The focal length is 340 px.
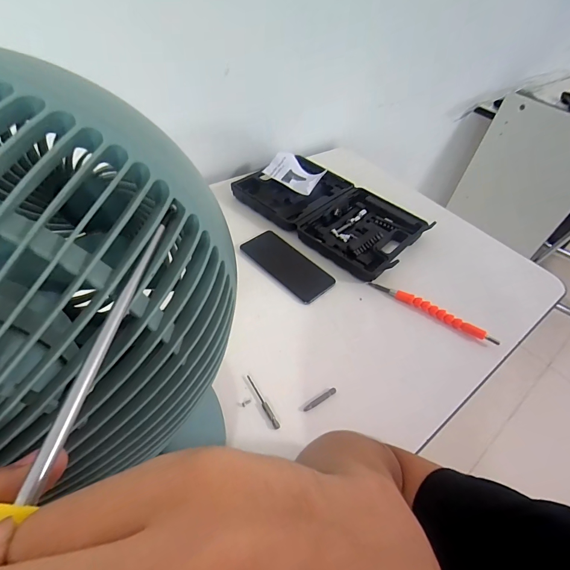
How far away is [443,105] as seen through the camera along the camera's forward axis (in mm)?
1105

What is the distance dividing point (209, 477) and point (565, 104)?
5.474ft

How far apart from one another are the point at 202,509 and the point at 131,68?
96.1 centimetres

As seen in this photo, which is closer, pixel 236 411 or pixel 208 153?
pixel 236 411

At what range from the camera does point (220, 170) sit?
967 mm

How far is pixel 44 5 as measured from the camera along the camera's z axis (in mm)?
679

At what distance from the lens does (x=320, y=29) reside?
85.2 centimetres

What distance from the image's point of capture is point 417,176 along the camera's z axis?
128.2cm

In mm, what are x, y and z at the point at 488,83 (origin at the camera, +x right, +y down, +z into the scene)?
(641, -633, 1080)

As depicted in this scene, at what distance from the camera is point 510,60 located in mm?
1033

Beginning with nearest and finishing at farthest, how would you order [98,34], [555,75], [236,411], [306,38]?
1. [236,411]
2. [98,34]
3. [306,38]
4. [555,75]

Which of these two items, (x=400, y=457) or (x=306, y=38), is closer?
(x=400, y=457)

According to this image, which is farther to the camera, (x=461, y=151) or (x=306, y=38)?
(x=461, y=151)

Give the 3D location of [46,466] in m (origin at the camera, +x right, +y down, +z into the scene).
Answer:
(-0.069, 0.052, 0.099)

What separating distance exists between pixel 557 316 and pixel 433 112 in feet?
3.383

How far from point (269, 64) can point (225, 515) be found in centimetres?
98.7

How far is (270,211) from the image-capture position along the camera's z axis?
2.056 feet

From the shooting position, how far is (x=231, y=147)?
3.029 ft

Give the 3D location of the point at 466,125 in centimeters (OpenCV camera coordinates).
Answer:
(62.8, -55.3, 118.9)

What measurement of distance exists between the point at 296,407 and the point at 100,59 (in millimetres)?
837

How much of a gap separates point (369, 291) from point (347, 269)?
52mm

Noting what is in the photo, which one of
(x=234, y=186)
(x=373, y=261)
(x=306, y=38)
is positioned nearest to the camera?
(x=373, y=261)

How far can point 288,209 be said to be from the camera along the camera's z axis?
26.47 inches
